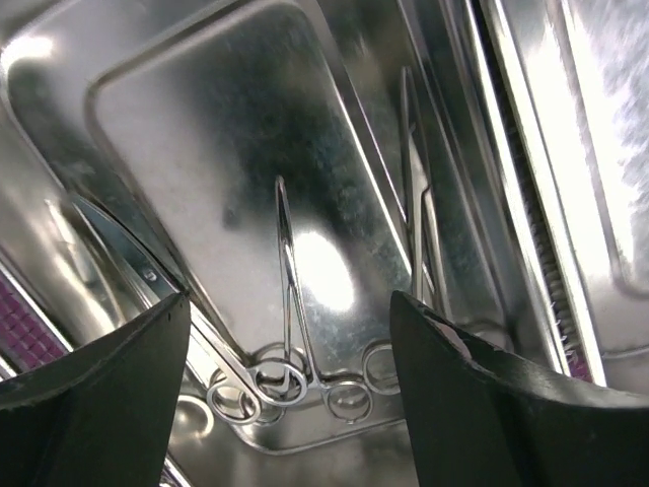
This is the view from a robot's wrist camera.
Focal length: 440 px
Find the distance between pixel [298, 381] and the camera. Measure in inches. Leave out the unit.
8.4

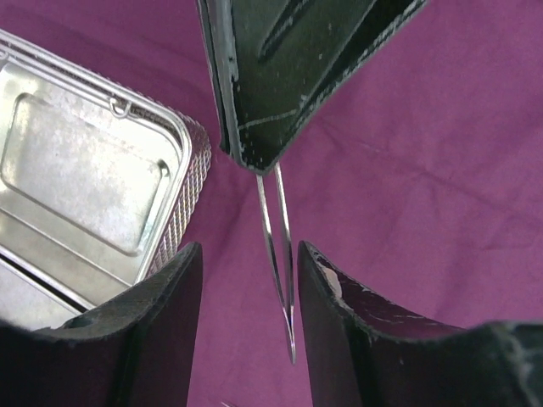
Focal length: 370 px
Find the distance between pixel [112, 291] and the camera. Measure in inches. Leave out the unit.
12.3

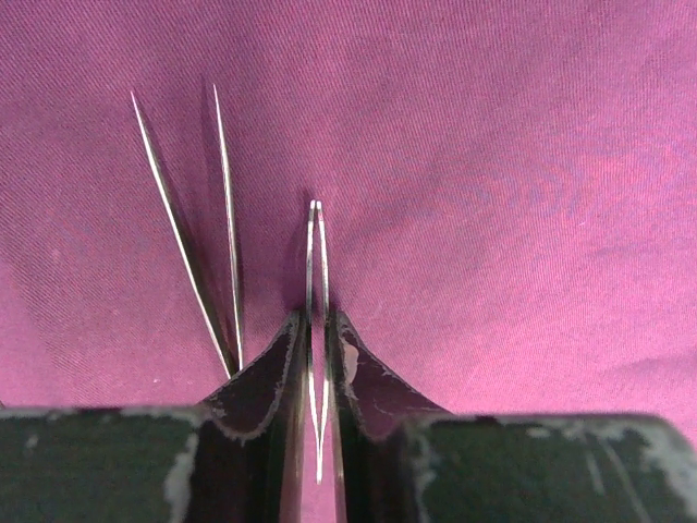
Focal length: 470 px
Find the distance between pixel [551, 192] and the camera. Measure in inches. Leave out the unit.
5.4

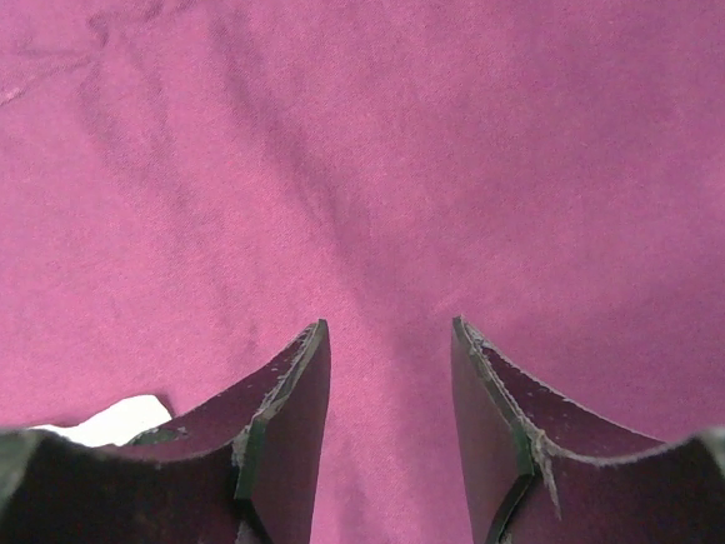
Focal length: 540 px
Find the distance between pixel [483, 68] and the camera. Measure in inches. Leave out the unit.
7.1

